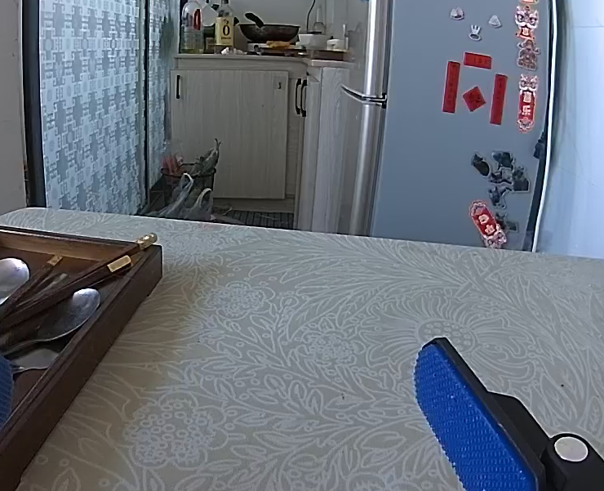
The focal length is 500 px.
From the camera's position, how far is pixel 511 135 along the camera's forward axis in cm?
94.5

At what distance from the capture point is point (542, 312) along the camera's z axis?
40.0 cm

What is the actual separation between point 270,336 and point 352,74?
0.856 m

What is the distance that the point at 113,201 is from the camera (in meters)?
1.533

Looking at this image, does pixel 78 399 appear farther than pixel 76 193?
No

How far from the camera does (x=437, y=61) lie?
891mm

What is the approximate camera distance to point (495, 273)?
470 millimetres

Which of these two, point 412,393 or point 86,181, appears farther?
point 86,181

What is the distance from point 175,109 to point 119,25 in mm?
764

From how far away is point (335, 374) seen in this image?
0.307 meters

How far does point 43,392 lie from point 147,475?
0.216 feet

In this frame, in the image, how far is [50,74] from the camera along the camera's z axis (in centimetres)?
97.4

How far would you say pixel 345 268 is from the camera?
46.1 cm

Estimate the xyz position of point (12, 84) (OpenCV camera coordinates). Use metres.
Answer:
(-0.509, -0.285, 0.752)

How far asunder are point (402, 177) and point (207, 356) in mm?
737

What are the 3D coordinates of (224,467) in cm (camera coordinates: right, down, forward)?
(-3.4, 10.8, 22.5)

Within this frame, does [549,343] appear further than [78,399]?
Yes

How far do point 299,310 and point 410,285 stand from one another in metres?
0.114

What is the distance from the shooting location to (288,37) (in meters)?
2.268

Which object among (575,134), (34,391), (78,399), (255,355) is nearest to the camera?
(34,391)

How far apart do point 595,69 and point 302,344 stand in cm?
83.6

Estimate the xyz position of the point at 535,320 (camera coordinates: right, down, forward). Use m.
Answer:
(0.196, 0.064, 0.384)

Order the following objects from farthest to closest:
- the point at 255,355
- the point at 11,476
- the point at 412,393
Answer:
the point at 255,355
the point at 412,393
the point at 11,476
